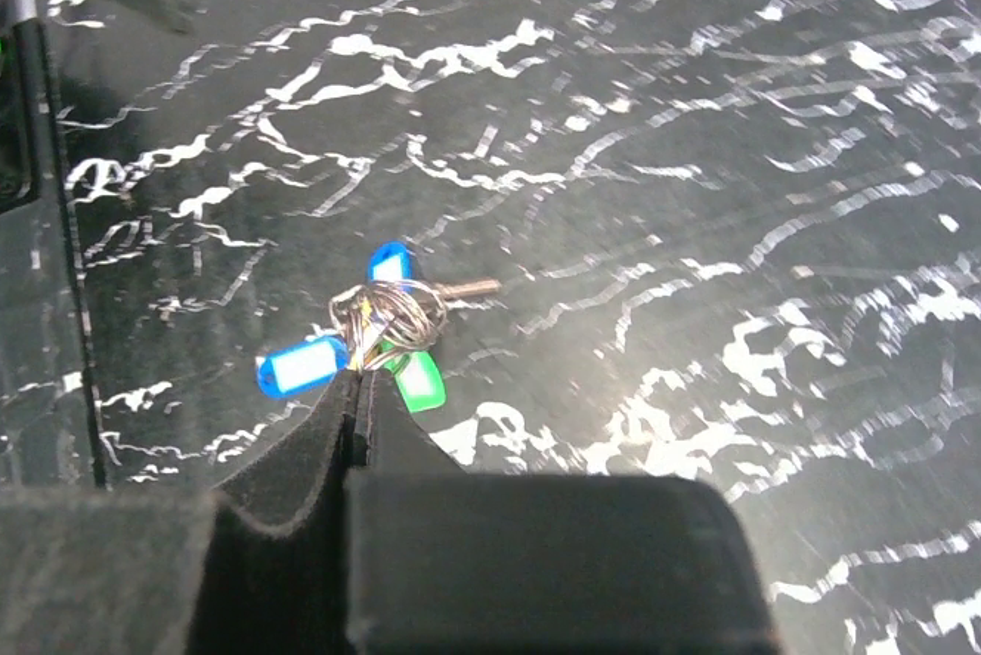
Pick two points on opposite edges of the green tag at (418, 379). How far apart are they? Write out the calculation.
True span ≈ 2.8 cm
Edges: (407, 355), (432, 408)
Span in the image = √((432 - 407)² + (408 - 355)²) = 59 px
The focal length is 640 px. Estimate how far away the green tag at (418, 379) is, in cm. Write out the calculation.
Depth = focal length · true span / span in the image = 640 · 2.8 / 59 = 30.4 cm
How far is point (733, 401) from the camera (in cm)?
27.5
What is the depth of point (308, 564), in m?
0.06
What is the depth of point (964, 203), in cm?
27.0
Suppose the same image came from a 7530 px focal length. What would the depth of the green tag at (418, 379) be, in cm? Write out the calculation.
Depth = focal length · true span / span in the image = 7530 · 2.8 / 59 = 357.4 cm
